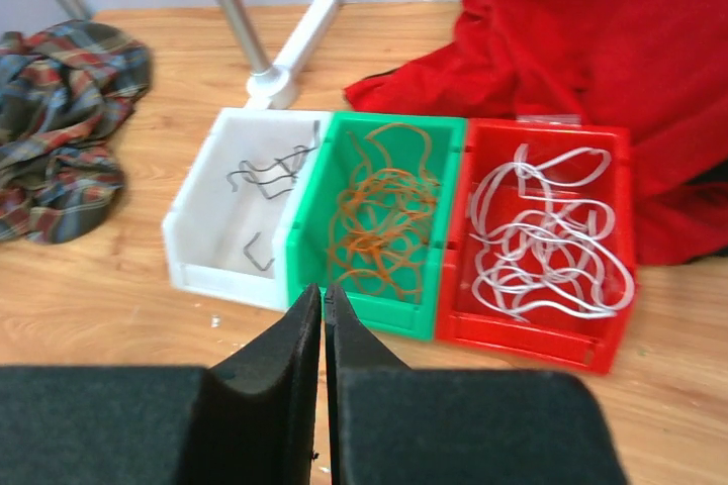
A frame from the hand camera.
The gripper needs to line up with the white plastic bin at (219, 212); what side-to-side move does that take? [cm] Number only. Use signs: + is right.
-12.0
Which direction, left or right, aligns the end effector with the green plastic bin at (404, 317)?
right
How far is it, along the gripper's heading, from the fingertips to the white plastic bin at (219, 212)? [cm] Number only.
22.6
how far forward must the claw go to be level with the green plastic bin at (404, 317)
[cm] Number only.
8.8
